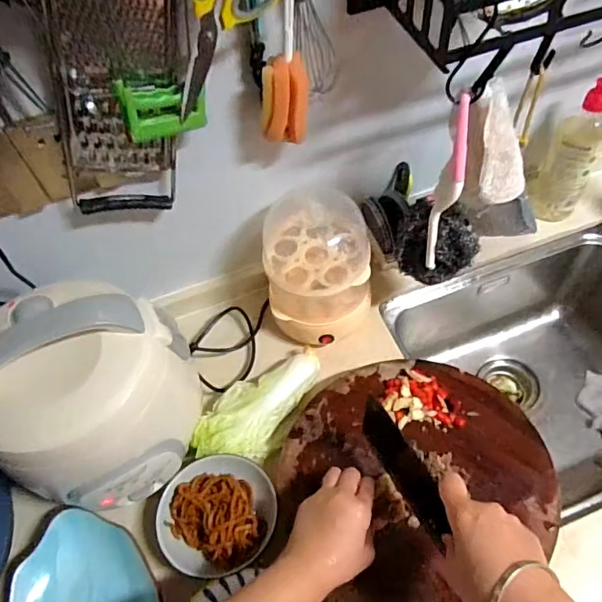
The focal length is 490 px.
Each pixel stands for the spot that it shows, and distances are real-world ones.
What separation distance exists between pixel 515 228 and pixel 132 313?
48.1cm

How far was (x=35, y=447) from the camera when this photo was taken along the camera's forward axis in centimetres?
48.1

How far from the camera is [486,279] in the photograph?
804mm

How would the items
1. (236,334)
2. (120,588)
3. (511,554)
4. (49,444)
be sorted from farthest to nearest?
1. (236,334)
2. (120,588)
3. (49,444)
4. (511,554)

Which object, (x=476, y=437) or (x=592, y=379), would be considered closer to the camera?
(x=476, y=437)

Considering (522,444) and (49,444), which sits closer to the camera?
(49,444)

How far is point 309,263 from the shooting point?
657 mm

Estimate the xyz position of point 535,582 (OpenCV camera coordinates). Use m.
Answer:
(0.170, 0.204, 0.328)

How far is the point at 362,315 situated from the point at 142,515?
0.398 m

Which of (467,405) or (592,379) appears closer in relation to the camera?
(467,405)

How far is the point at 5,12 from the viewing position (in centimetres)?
44.4

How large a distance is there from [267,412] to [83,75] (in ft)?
1.339

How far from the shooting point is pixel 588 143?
2.365 ft

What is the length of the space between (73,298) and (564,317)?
832 mm

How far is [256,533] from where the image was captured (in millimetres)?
534

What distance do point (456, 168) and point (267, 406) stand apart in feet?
1.176

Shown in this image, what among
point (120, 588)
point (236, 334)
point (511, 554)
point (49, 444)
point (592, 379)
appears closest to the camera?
point (511, 554)

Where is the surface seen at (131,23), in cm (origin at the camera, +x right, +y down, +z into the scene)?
(-14.9, -24.1, 47.9)

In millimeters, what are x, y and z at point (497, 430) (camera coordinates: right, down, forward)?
(241, 161, 578)

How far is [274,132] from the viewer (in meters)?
0.573

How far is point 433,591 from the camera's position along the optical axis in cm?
47.3

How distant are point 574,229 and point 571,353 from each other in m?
0.229

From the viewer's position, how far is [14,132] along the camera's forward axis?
51.4cm
